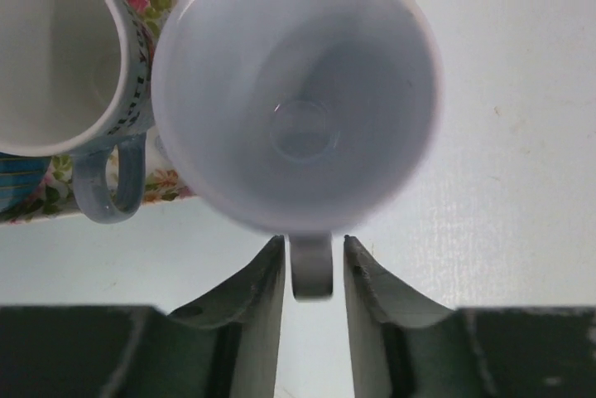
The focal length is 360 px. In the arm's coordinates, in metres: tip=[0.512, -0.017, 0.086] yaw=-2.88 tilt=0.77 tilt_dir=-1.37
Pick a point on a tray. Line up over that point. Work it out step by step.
Tray: at (49, 203)
Spot straight below the gripper: (314, 245)
Gap right in the image ≈ -0.150 m
Gap up in the image ≈ 0.012 m
Image right, in the arm's axes = (cos(yaw), sin(yaw)) = (cos(-2.88), sin(-2.88)) = (-0.966, -0.259)
Image up, in the arm's axes = (-sin(yaw), cos(yaw)) = (0.259, -0.966)
Move = gap right × image right + gap up × image up = -0.150 × (-0.966, -0.259) + 0.012 × (0.259, -0.966) = (0.148, 0.027) m
Goal = tip + move = (0.512, -0.017) + (0.148, 0.027) = (0.660, 0.010) m
Distance to move = √(0.148² + 0.027²) = 0.150 m
Already lined up (within 0.02 m)? 0.150 ≥ 0.02, so no
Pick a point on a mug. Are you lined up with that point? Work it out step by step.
Mug: at (59, 53)
Spot straight below the gripper: (314, 245)
Gap right in the image ≈ -0.121 m
Gap up in the image ≈ 0.087 m
Image right, in the arm's axes = (cos(yaw), sin(yaw)) = (cos(-2.88), sin(-2.88)) = (-0.966, -0.259)
Image up, in the arm's axes = (-sin(yaw), cos(yaw)) = (0.259, -0.966)
Move = gap right × image right + gap up × image up = -0.121 × (-0.966, -0.259) + 0.087 × (0.259, -0.966) = (0.139, -0.053) m
Goal = tip + move = (0.512, -0.017) + (0.139, -0.053) = (0.651, -0.070) m
Distance to move = √(0.139² + (-0.053)²) = 0.149 m
Lined up (within 0.02 m)? 0.149 ≥ 0.02, so no
